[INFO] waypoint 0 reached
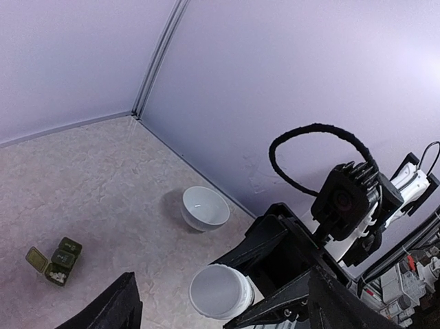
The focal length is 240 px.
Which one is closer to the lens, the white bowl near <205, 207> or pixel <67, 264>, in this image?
Of the white bowl near <205, 207> and pixel <67, 264>, the lower depth value goes to pixel <67, 264>.
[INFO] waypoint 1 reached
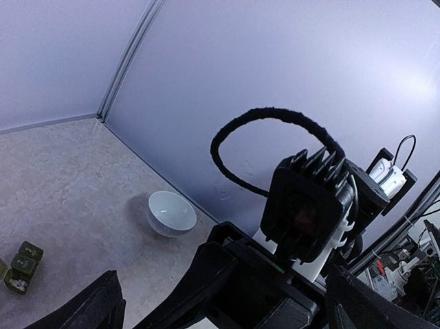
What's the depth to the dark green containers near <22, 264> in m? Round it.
The dark green containers near <22, 264> have a depth from the camera of 0.26 m.
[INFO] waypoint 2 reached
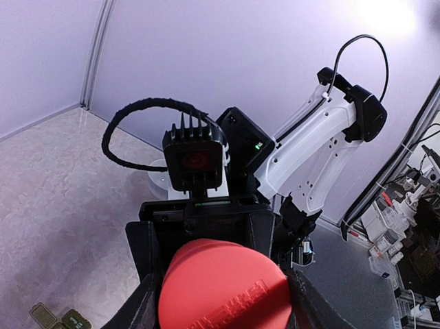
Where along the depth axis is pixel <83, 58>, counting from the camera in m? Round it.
Pixel <83, 58> appears at a camera distance of 0.67 m.
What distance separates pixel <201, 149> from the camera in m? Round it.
The scene depth at pixel <201, 149> is 0.14 m.
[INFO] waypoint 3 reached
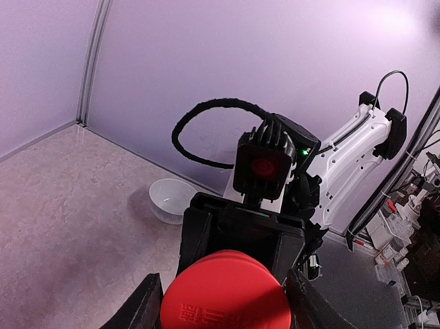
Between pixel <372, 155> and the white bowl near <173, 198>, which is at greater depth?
For pixel <372, 155> versus the white bowl near <173, 198>, the deeper object is the white bowl near <173, 198>.
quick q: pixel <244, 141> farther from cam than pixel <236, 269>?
Yep
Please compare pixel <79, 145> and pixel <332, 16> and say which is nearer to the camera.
From the camera's viewpoint, the closer of pixel <79, 145> and pixel <332, 16> is pixel <332, 16>.
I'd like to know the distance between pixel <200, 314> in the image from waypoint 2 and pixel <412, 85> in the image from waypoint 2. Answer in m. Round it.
From pixel <200, 314> in the image from waypoint 2 to pixel <412, 85> in the image from waypoint 2 it is 0.75 m.
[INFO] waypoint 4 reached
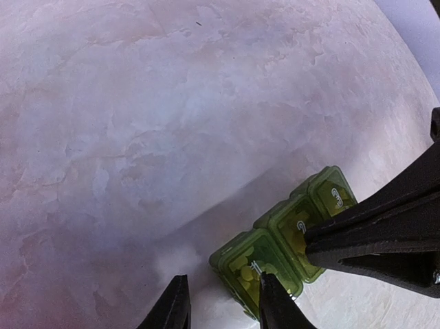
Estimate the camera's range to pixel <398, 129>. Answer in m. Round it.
The scene depth at pixel <398, 129> is 0.21 m.
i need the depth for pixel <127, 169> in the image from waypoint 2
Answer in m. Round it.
Pixel <127, 169> in the image from waypoint 2 sits 0.59 m from the camera.
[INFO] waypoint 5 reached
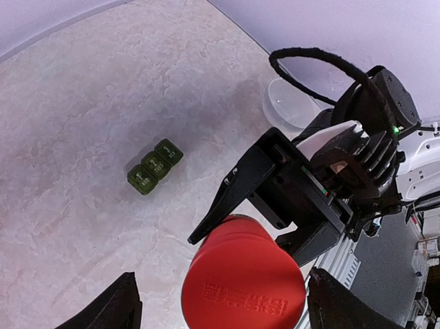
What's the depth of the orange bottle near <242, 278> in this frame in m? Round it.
In camera coordinates, the orange bottle near <242, 278> has a depth of 0.08 m.
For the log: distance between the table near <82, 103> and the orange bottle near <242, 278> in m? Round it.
The Euclidean distance from the table near <82, 103> to the orange bottle near <242, 278> measures 0.38 m.
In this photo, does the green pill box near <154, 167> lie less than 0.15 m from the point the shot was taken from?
Nope
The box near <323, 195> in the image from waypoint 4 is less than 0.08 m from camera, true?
Nope
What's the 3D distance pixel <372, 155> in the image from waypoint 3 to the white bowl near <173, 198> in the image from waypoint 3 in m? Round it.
Straight-line distance, pixel <372, 155> in the image from waypoint 3 to the white bowl near <173, 198> in the image from waypoint 3: 0.44 m.
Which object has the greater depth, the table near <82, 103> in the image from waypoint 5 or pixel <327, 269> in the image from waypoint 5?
Out of the table near <82, 103> in the image from waypoint 5 and pixel <327, 269> in the image from waypoint 5, the one further from the camera is pixel <327, 269> in the image from waypoint 5.
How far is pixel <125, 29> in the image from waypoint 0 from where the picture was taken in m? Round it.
From where the picture was taken, pixel <125, 29> in the image from waypoint 0 is about 0.59 m away.
